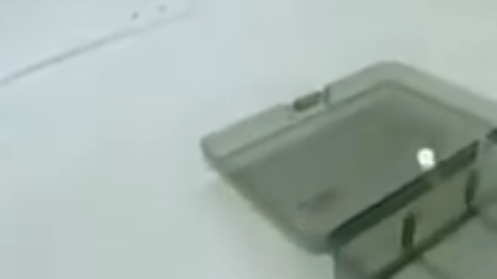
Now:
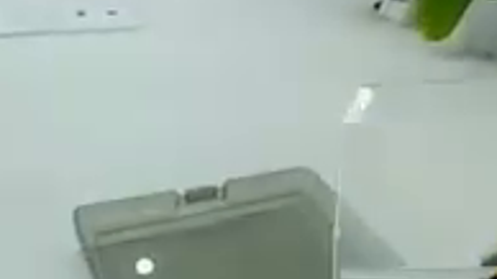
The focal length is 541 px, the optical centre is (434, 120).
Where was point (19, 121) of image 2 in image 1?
[113, 109]
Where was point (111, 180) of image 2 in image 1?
[217, 125]
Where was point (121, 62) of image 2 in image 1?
[188, 40]
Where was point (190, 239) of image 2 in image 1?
[309, 141]
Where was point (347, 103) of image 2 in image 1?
[400, 18]
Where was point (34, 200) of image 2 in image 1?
[153, 160]
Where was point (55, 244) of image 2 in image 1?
[185, 186]
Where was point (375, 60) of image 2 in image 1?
out of view
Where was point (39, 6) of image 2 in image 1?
[92, 23]
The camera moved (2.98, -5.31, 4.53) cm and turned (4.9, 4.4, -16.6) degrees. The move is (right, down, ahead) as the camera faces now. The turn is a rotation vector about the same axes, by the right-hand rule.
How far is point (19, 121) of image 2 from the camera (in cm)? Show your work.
Match in image 1: (113, 109)
Lens distortion: too large to triangulate
Estimated depth ≈ 29.9 cm
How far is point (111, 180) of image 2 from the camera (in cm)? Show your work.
Match in image 1: (217, 125)
Lens distortion: too large to triangulate
Estimated depth ≈ 30.2 cm
